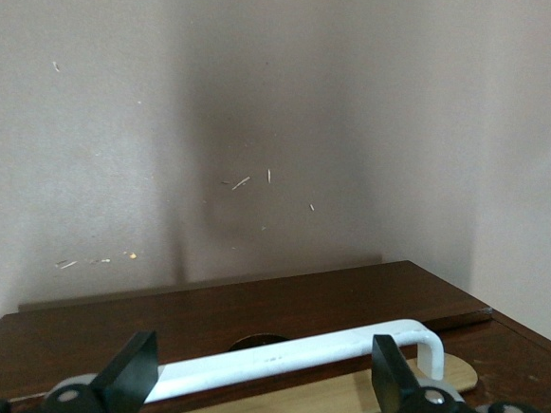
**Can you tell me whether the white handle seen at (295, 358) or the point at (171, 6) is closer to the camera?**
the white handle seen at (295, 358)

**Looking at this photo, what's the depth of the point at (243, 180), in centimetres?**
29.9 centimetres

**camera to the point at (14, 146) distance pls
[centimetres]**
25.4 centimetres

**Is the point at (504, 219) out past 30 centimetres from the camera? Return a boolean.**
true

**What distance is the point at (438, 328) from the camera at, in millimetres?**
236 millimetres

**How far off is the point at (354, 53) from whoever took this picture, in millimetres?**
305 millimetres

